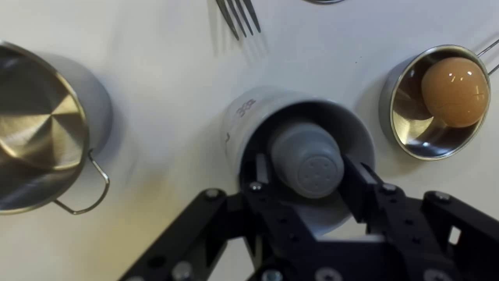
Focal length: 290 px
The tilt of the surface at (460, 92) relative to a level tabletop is 22 deg.
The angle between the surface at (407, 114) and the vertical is 86 deg.
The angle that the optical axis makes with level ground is 74 deg.
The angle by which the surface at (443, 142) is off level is 62 deg.
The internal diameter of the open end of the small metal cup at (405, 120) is 0.09 m.
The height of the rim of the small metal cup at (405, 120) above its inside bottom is 0.02 m.
